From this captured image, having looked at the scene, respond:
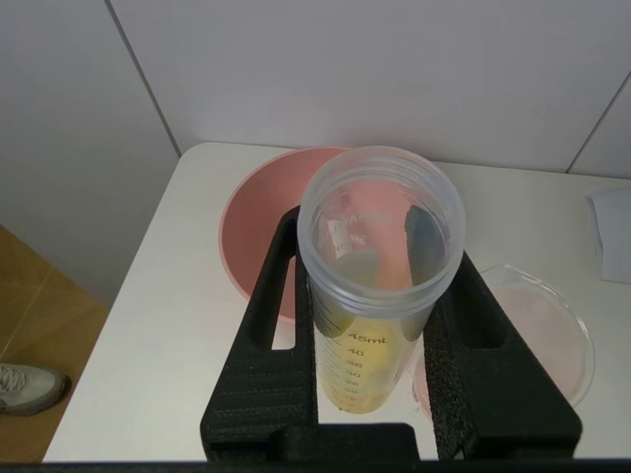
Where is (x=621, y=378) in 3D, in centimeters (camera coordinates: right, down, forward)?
(22.3, 10.3, 30.0)

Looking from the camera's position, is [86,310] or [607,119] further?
[86,310]

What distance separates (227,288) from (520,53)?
29.5cm

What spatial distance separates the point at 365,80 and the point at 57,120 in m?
0.33

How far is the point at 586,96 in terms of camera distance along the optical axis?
1.079ft

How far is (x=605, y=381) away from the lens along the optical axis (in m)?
0.30

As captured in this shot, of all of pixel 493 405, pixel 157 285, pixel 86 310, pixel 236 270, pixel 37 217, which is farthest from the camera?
pixel 86 310

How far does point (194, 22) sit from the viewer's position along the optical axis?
32.9cm

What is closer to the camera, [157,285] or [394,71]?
[394,71]

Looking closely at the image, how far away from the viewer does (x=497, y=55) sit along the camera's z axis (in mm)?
312

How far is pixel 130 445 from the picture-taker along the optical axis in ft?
1.00

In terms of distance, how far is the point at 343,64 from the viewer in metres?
0.34

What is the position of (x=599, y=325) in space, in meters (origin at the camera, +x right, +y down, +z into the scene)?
(0.220, 0.069, 0.321)

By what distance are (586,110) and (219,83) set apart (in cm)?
31.3

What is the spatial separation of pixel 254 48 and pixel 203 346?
0.792ft

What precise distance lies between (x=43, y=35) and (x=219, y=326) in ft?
0.94

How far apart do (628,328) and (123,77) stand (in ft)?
1.56

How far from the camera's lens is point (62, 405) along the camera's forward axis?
3.484 feet

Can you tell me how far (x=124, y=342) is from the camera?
343 mm

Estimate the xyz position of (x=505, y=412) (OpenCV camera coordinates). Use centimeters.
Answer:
(3.0, 2.7, 6.5)

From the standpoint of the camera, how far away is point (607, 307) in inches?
12.89

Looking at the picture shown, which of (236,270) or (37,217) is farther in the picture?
(37,217)

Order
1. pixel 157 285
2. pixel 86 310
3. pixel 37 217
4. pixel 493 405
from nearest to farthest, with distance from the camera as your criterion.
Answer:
pixel 493 405 < pixel 157 285 < pixel 37 217 < pixel 86 310
